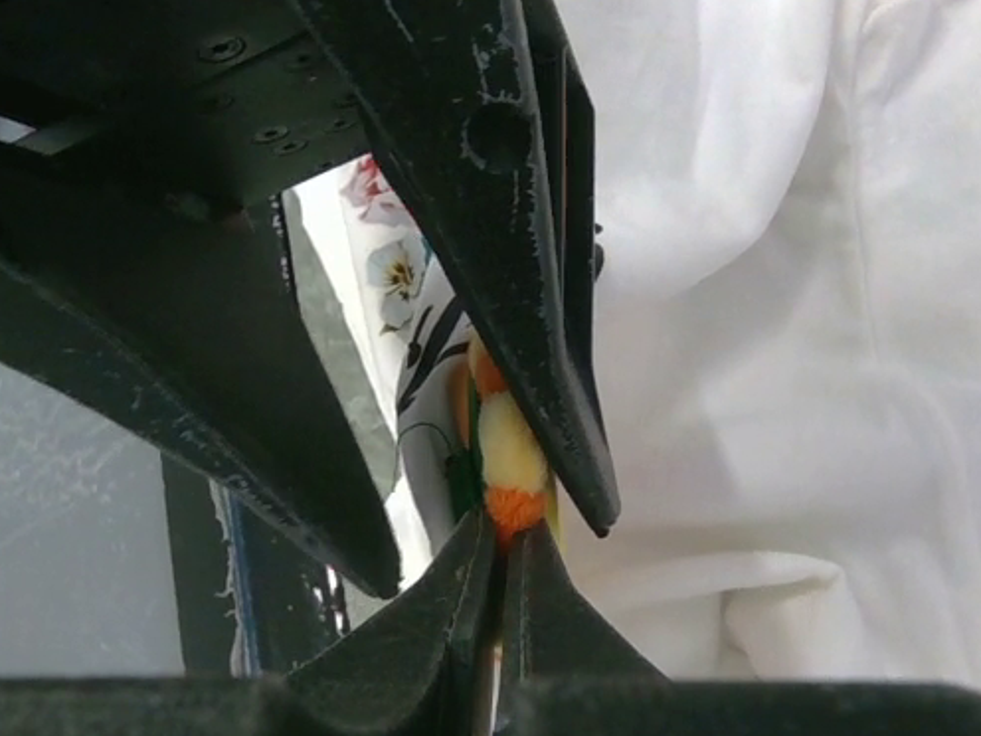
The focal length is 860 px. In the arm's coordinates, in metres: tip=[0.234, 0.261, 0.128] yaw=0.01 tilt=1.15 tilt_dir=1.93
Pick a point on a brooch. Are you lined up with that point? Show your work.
Brooch: at (513, 473)
Where the gripper would land if lowered straight down: (758, 544)
Error right in the image ≈ 0.007 m, after correcting for the viewing angle (in raw pixels, the point is left of the landing spot)
Error up in the image ≈ 0.009 m
Image right, in the arm's axes = (cos(yaw), sin(yaw)) = (cos(0.01), sin(0.01)) = (1.000, 0.010)
Image up, in the arm's axes = (-sin(yaw), cos(yaw)) = (-0.010, 1.000)
Move = error right × image right + error up × image up = 0.007 × (1.000, 0.010) + 0.009 × (-0.010, 1.000) = (0.007, 0.009) m
Goal = tip + move = (0.234, 0.261) + (0.007, 0.009) = (0.241, 0.270) m
Length of the move = √(0.007² + 0.009²) = 0.011 m
Lined up (within 0.02 m)? 0.011 < 0.02, so yes
